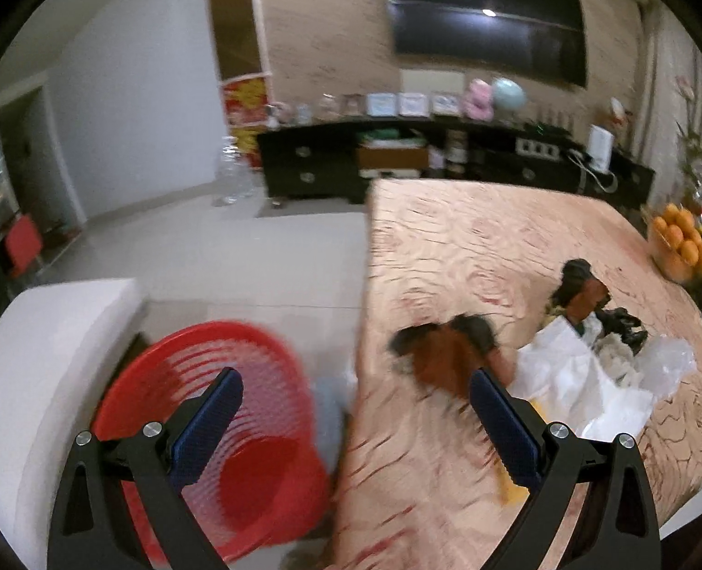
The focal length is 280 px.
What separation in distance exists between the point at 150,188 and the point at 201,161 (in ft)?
2.135

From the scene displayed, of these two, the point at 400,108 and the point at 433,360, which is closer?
the point at 433,360

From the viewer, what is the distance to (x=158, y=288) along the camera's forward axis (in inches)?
42.83

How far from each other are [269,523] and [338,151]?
1403 millimetres

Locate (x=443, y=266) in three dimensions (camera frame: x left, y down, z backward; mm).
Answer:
(-122, -25, -361)

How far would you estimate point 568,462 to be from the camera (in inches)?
1.79

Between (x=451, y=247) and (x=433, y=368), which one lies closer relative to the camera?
(x=433, y=368)

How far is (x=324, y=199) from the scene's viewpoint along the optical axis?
152.3cm

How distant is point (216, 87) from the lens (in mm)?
1396

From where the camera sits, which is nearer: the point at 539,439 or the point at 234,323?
the point at 539,439

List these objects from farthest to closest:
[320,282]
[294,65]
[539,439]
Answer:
[294,65] → [320,282] → [539,439]

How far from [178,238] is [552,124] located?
7.424ft

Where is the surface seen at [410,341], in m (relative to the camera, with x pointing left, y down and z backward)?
(-0.054, 0.051, -0.247)

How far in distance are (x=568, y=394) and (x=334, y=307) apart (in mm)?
770

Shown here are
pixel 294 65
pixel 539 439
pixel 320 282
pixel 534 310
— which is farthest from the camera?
pixel 294 65

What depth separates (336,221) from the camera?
131.0 cm

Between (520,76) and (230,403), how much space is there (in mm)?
1990

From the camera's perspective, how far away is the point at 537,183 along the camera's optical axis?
113.0cm

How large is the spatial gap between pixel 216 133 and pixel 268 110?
2.224 feet

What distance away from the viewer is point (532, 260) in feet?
1.169

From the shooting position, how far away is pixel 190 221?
1.585m

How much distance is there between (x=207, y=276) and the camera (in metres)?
1.101

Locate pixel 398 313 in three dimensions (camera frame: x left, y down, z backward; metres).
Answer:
(-0.052, 0.030, -0.306)
